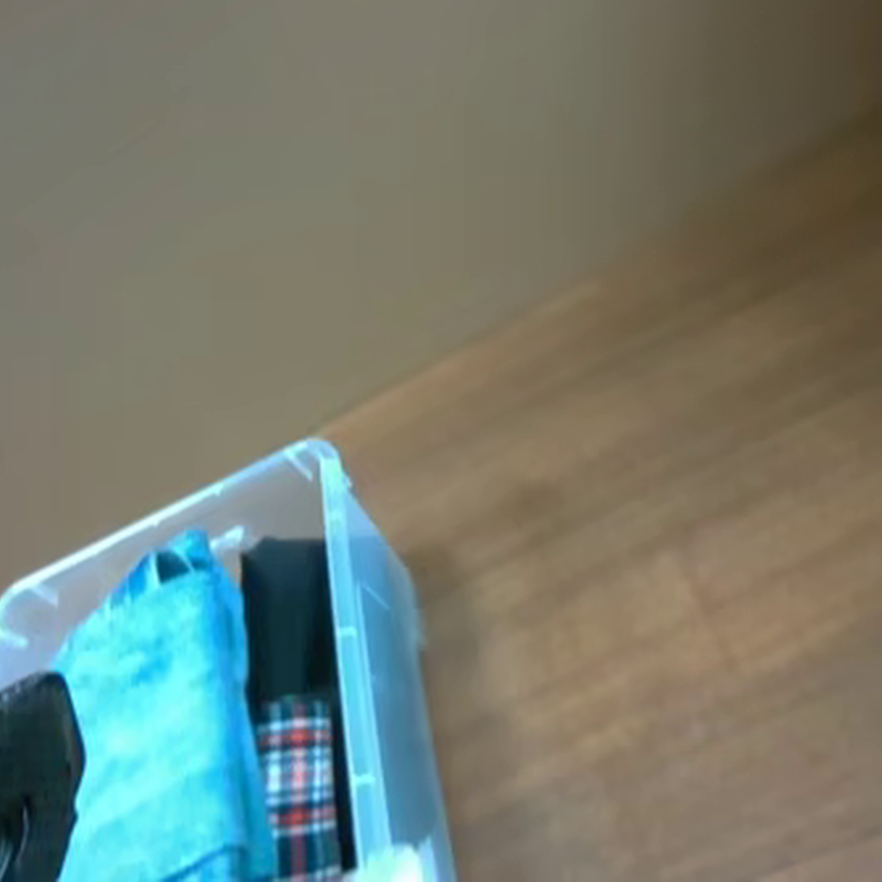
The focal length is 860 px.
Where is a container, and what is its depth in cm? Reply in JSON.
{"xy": [287, 500], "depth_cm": 56.3}
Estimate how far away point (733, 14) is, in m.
0.61
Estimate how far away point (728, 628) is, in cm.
49.7
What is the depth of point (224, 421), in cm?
71.4
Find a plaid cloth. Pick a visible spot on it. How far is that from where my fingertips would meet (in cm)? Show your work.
Where the fingertips would meet: at (507, 719), depth ≈ 9.5 cm
Plaid cloth: at (292, 723), depth ≈ 43.7 cm
Forward = object depth − fingertip depth = 43.7 − 9.5 = 34.2 cm
Right of the fingertips ≈ -11.1 cm
Down from the fingertips ≈ 12.8 cm
Total distance = √(forward² + right² + down²) = √(34.2² + (-11.1)² + 12.8²) = 38.2 cm
